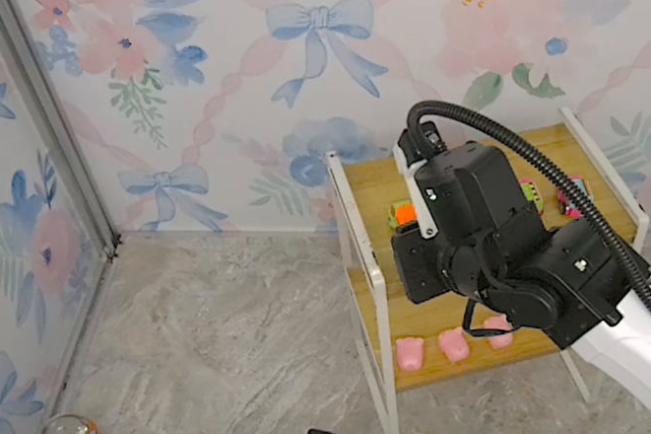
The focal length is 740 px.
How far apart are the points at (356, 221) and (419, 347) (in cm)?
19.2
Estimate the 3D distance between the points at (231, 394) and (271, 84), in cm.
44.2
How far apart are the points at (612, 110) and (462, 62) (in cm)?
23.5
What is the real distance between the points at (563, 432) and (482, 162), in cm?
57.5
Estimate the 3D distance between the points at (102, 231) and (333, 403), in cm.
52.3
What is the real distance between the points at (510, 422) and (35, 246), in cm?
72.4
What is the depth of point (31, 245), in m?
1.05
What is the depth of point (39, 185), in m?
1.07
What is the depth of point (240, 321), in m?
1.12
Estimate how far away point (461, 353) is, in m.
0.86
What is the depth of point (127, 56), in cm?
100.6
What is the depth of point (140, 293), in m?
1.16
